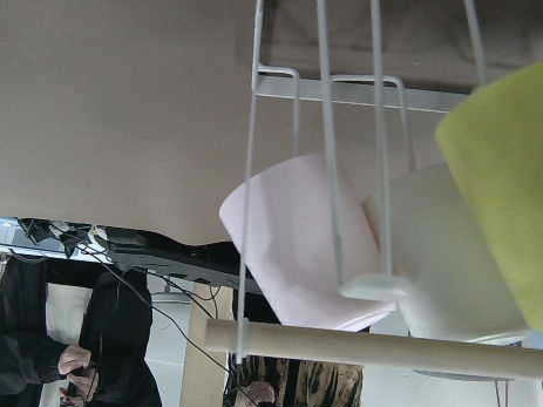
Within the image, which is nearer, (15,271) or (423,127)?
(423,127)

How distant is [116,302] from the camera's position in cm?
147.7

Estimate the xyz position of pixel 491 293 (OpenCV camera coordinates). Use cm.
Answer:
(10.0, 4.1, 25.2)

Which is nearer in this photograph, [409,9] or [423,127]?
[409,9]

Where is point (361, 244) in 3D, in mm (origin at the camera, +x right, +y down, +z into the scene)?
(44, 20, 270)

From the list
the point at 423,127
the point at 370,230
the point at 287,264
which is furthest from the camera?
the point at 423,127

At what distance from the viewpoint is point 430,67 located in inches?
12.88

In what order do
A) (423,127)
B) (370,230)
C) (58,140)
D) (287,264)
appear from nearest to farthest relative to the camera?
(287,264), (370,230), (423,127), (58,140)

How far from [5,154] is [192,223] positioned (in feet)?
0.726

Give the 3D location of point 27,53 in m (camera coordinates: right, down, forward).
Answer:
(-0.153, -0.094, 0.338)

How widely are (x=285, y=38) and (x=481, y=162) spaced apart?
0.150 metres

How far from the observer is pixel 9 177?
1.783 ft

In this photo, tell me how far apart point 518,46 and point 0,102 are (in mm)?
349

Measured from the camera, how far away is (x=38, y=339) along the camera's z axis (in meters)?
1.413

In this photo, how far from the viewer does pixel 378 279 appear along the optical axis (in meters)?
0.256

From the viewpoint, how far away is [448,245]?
0.849 feet

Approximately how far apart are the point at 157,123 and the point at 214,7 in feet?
0.474

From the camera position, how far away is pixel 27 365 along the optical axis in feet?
4.484

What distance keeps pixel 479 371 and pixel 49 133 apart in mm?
367

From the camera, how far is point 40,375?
54.07 inches

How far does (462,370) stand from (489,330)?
0.112 ft

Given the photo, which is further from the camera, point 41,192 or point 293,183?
point 41,192

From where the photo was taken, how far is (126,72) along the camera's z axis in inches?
13.82
